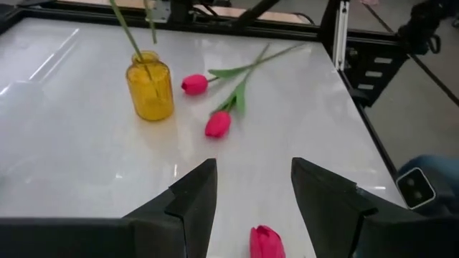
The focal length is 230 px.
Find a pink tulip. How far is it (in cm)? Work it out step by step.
Pixel: (267, 247)
Edge pixels: (250, 241), (281, 241)
Apparent size = 281 - 250 = 31 px
True size ≈ 3.1 cm
Distance from the camera = focal length · true size / apparent size = 230 · 3.1 / 31 = 23.0 cm
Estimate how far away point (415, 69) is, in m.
2.314
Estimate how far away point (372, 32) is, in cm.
63.7
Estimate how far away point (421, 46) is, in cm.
60.5
